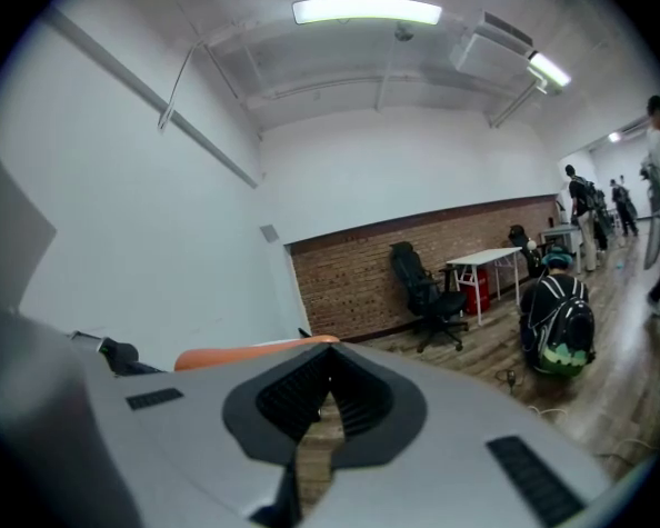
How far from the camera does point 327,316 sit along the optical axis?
81.79 inches

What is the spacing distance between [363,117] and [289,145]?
1.11m

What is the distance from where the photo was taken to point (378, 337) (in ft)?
6.64

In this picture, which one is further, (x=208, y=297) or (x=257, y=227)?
(x=257, y=227)

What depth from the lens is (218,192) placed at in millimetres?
1094

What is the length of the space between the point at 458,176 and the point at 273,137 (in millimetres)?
2585

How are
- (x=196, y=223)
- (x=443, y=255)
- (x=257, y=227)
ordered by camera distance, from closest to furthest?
(x=196, y=223), (x=257, y=227), (x=443, y=255)

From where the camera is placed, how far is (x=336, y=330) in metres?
2.08

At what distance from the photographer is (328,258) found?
2.05 m

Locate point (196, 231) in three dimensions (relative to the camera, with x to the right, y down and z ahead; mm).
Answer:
(-801, -187, 839)

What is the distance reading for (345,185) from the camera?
186.3 centimetres

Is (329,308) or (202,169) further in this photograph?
(329,308)

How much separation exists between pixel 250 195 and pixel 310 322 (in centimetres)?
168.9

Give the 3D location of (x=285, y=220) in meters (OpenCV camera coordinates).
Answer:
(-0.535, -0.512, 1.911)

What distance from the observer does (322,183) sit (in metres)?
1.88

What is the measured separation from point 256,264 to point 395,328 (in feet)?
5.95

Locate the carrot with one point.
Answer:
(241, 355)

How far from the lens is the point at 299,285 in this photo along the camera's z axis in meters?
2.09
